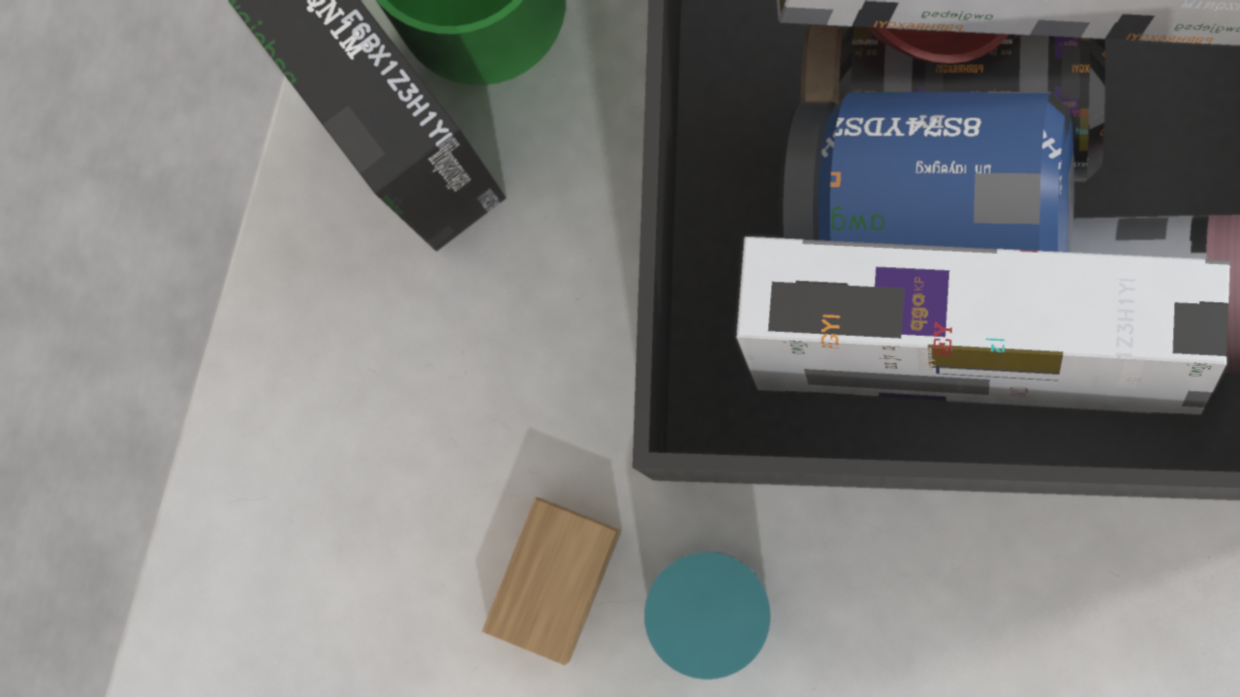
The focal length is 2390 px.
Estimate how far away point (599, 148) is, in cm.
105.6
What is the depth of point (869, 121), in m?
0.88
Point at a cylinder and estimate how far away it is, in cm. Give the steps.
Position in the image: (707, 615)
Opposite edges: (674, 562), (741, 669)
Apparent size = sqrt((741 - 674)^2 + (669 - 562)^2) = 126 px
Actual size: about 5.1 cm
Depth = focal length * actual size / apparent size = 2390 * 5.1 / 126 = 96.7 cm
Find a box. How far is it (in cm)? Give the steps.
Position in the image: (984, 324)
Opposite edges: (739, 314), (1226, 338)
Apparent size = sqrt((1226 - 739)^2 + (338 - 314)^2) = 488 px
Actual size: about 16.0 cm
Depth = focal length * actual size / apparent size = 2390 * 16.0 / 488 = 78.4 cm
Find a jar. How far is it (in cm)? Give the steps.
Position in the image: (931, 170)
Opposite edges: (780, 165), (1072, 172)
Apparent size = sqrt((1072 - 780)^2 + (172 - 165)^2) = 292 px
Actual size: about 10.8 cm
Depth = focal length * actual size / apparent size = 2390 * 10.8 / 292 = 88.4 cm
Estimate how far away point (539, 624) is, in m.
1.01
